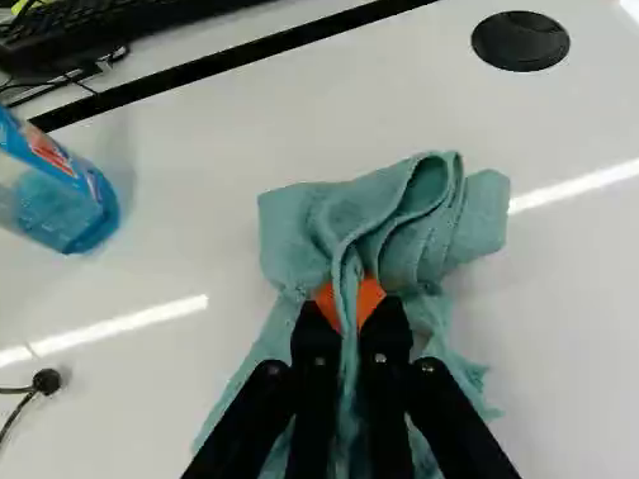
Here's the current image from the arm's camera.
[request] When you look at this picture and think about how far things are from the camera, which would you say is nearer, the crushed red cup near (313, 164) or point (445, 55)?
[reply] not found
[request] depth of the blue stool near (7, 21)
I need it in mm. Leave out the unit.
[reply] not in this picture
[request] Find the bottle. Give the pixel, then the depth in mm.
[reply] (69, 212), 245 mm
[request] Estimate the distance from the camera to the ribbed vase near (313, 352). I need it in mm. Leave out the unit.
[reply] not in this picture
